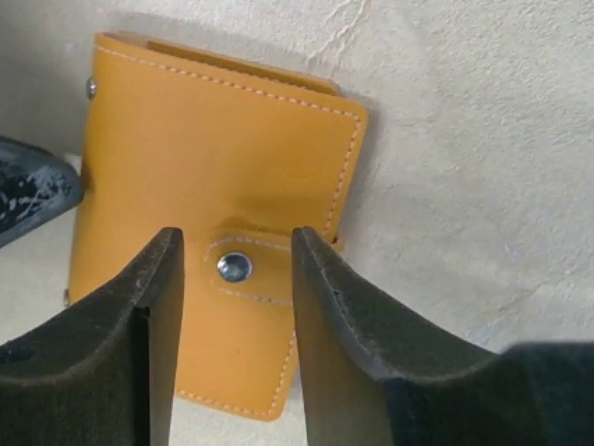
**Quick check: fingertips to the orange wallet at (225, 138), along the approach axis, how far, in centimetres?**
About 3.0 centimetres along the axis.

